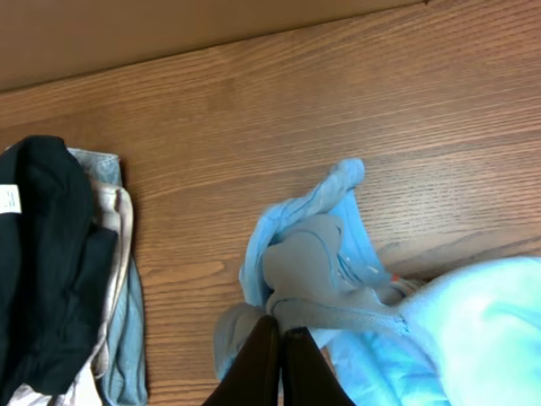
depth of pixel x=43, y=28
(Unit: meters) Around 0.372 meters.
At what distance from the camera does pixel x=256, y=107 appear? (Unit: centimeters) Around 42.1 centimeters.
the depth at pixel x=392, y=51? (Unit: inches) Around 15.6 inches.
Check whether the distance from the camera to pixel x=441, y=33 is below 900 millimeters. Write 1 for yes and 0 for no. 1
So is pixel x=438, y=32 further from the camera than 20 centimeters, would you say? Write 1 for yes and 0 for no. 1
